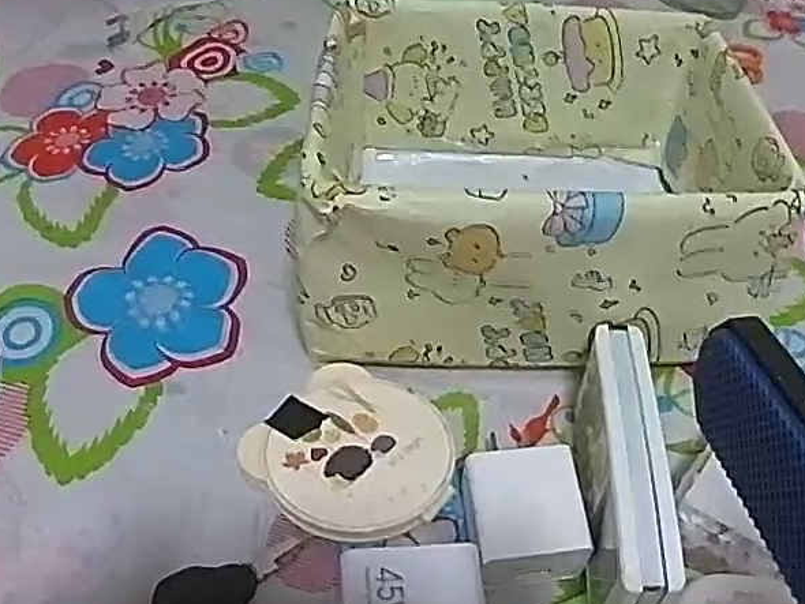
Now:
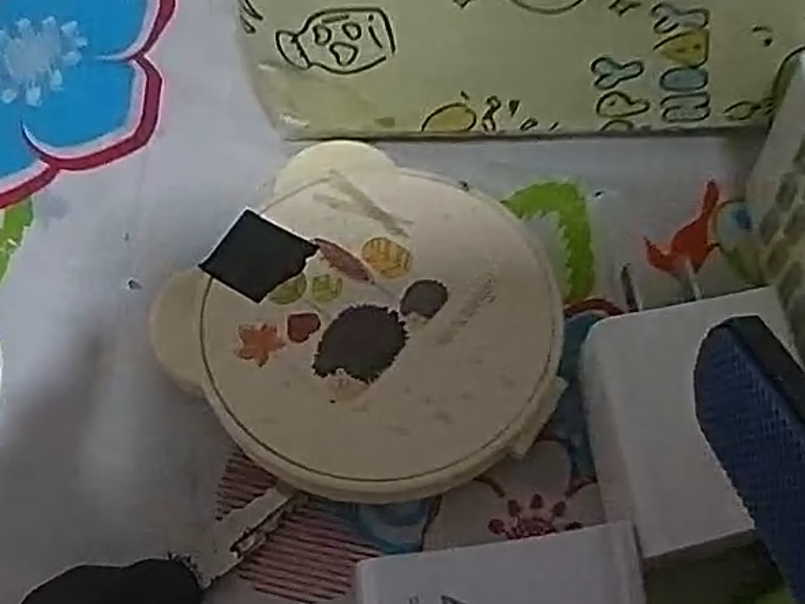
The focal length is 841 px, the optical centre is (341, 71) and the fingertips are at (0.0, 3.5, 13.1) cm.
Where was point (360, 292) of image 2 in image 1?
[350, 439]
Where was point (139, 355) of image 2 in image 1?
[229, 467]
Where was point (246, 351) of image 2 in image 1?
[288, 463]
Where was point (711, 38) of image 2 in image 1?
[546, 318]
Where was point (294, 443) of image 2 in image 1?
[311, 509]
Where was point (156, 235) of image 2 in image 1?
[238, 407]
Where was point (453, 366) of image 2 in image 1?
[396, 476]
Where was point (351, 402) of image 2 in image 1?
[342, 491]
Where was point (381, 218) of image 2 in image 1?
[363, 404]
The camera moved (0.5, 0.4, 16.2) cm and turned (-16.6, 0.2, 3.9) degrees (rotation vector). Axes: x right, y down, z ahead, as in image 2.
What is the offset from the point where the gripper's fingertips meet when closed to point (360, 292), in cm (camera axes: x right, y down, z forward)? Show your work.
Match in image 1: (350, 439)
Lens distortion: too large to triangulate
Depth by eye ~ 16.5 cm
Right of the camera = (x - centre x) * depth / focal length = (360 - 341) * 16.5 / 841 = 0.4 cm
Down from the camera = (y - centre y) * depth / focal length = (292 - 71) * 16.5 / 841 = 4.3 cm
Offset = (right, down, depth) - fingertips = (0.4, 4.3, 16.5) - (0.0, 3.5, 13.1) = (0.4, 0.8, 3.4) cm
Between the fingers? no
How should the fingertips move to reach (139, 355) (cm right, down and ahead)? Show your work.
Match in image 1: (229, 467)
Lens distortion: too large to triangulate
Depth by eye ~ 16.7 cm
Right of the camera ~ -4.3 cm
Down from the camera ~ 6.0 cm
Offset = (right, down, depth) - fingertips = (-4.3, 6.0, 16.7) - (0.0, 3.5, 13.1) = (-4.3, 2.5, 3.6) cm
Between the fingers? no
